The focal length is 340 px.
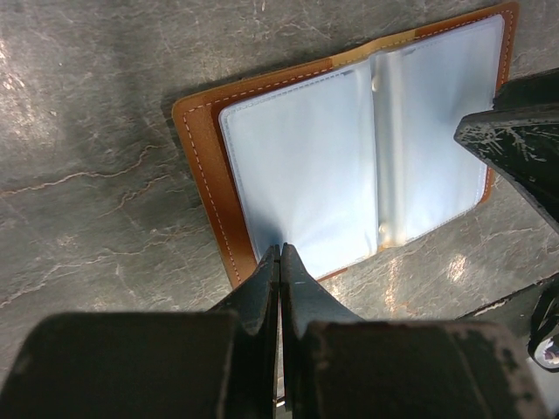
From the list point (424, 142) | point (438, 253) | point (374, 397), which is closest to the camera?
point (374, 397)

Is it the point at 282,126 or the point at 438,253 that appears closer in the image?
the point at 282,126

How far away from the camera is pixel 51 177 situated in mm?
106

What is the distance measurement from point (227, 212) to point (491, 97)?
0.140 m

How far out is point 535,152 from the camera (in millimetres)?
126

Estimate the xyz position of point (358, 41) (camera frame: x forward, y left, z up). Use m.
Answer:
(0.130, -0.028, 0.065)

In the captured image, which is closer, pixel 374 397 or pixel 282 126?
pixel 374 397

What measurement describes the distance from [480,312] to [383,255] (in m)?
0.148

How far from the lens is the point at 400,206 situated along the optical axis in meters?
0.168

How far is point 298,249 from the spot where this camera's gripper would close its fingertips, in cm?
1.0

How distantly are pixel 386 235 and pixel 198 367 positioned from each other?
0.525 ft

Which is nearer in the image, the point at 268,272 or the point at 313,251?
the point at 268,272

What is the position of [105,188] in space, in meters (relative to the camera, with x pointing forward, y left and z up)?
(0.114, 0.060, 0.008)

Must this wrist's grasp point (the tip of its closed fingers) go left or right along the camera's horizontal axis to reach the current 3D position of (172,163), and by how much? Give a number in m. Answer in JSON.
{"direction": "left", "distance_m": 0.037}

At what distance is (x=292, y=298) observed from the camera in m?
0.088

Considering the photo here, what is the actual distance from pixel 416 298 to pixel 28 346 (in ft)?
0.754

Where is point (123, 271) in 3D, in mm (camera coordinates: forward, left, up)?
(130, 62, -23)

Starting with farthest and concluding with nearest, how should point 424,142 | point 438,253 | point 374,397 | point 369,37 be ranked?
1. point 438,253
2. point 424,142
3. point 369,37
4. point 374,397

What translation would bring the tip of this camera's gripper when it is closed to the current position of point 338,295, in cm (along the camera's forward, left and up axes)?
(4.1, -3.2, -2.8)

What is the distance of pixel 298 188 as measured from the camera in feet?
0.463

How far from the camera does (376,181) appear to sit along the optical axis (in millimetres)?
158

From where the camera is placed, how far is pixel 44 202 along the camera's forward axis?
4.25 inches

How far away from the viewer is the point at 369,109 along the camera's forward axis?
0.141 metres

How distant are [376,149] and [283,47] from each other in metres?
0.060

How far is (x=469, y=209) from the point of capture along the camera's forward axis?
200 mm

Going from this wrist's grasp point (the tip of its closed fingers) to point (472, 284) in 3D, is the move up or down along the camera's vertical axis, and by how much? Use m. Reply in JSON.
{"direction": "down", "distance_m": 0.035}
